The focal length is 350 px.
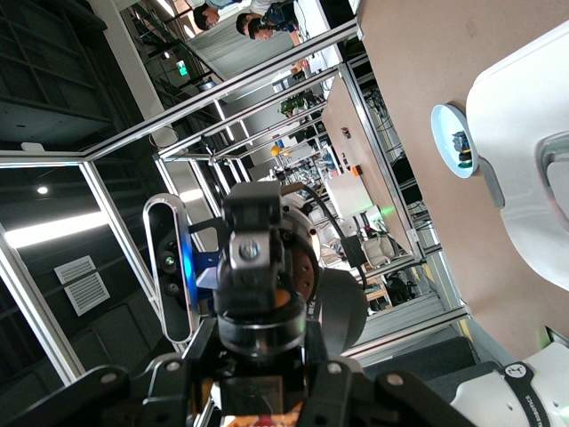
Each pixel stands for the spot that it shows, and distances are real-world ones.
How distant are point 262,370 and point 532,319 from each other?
92.7 cm

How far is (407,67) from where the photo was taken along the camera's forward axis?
936 millimetres

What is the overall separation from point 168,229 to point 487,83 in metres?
0.323

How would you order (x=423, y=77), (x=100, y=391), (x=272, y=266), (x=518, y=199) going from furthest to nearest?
(x=423, y=77) > (x=518, y=199) > (x=272, y=266) > (x=100, y=391)

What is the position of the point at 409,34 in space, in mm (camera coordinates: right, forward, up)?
(301, 837, 443)

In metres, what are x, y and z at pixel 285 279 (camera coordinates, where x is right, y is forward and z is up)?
(0.000, 0.151, -0.028)

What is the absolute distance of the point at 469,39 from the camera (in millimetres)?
599

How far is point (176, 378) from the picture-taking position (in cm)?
11.0

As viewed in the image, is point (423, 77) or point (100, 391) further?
point (423, 77)

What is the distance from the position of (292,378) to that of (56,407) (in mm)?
76

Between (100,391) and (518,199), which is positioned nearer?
(100,391)

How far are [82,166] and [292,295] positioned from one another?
58.84 inches

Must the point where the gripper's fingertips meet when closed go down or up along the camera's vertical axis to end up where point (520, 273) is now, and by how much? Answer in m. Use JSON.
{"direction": "down", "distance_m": 0.074}

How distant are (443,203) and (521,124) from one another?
857mm

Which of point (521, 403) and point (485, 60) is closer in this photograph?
point (485, 60)

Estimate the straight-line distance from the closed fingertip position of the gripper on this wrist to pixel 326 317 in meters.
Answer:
0.251

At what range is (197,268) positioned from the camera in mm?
274

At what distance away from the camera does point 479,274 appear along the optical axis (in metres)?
1.045

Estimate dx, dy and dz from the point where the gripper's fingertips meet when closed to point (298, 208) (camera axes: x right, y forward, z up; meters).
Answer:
(0.021, 0.142, 0.065)

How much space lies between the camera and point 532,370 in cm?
68.7

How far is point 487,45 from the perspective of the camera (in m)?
0.559

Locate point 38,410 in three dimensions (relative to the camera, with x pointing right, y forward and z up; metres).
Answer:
(-0.069, 0.095, -0.055)

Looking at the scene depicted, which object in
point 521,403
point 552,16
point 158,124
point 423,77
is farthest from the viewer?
point 158,124

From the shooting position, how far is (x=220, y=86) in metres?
1.323

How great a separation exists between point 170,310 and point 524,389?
2.426ft

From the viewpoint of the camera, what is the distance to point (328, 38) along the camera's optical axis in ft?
4.283

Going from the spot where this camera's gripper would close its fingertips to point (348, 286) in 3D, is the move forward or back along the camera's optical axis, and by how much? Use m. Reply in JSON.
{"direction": "forward", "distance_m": 0.224}
